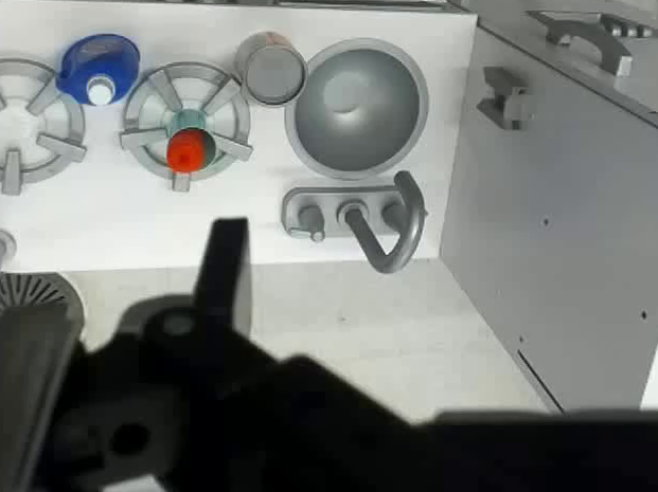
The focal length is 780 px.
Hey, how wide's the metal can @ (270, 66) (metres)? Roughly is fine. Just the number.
0.06
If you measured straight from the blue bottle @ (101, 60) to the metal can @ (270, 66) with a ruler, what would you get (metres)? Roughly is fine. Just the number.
0.16
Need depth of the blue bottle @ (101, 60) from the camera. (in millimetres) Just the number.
697
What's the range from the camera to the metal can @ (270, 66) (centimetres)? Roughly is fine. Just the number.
75
